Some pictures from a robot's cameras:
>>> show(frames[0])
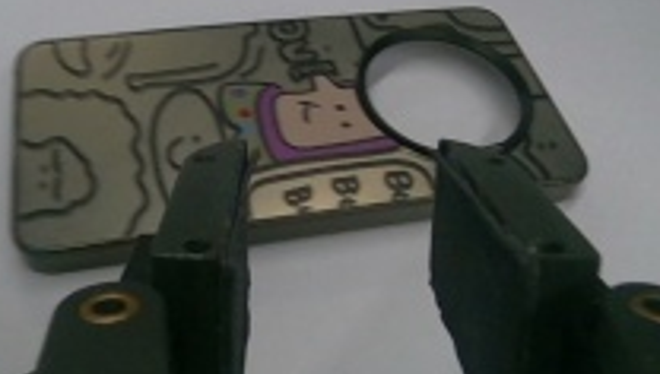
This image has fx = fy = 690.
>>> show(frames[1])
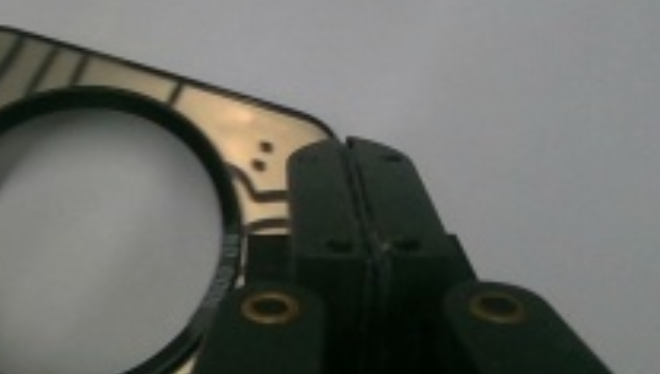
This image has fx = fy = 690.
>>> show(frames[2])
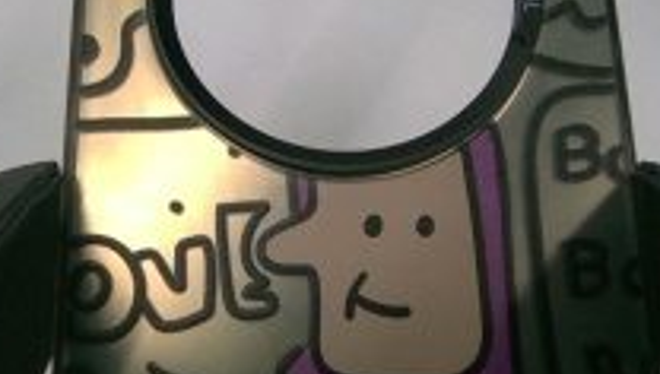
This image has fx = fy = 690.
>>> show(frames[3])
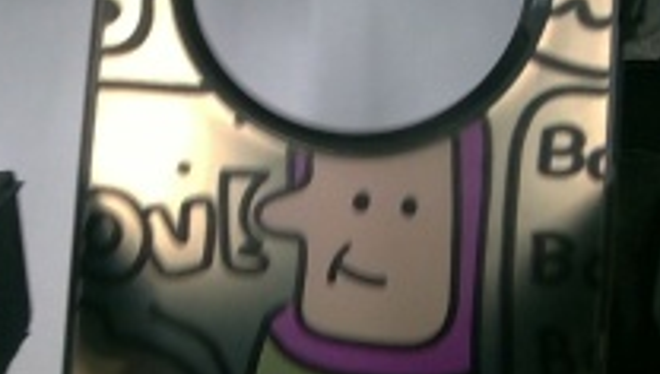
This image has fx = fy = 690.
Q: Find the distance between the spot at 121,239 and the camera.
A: 10.3cm.
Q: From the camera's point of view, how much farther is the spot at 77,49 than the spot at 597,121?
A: 14.5cm.
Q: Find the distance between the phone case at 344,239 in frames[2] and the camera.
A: 8.5cm.
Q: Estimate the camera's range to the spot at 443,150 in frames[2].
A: 8.7cm.
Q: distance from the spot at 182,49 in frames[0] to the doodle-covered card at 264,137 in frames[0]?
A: 4.4cm.
